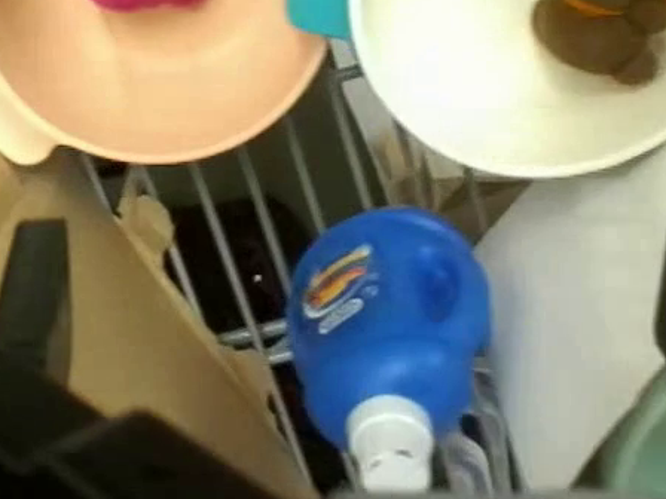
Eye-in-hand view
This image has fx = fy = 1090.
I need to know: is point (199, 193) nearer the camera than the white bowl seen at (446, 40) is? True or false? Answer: False.
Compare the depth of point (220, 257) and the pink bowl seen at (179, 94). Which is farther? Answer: point (220, 257)
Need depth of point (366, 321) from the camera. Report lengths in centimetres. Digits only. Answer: 37.5
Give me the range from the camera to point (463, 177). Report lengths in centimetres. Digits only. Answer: 43.2
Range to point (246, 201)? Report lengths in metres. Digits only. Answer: 0.436
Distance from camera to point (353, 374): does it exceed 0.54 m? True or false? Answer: False.
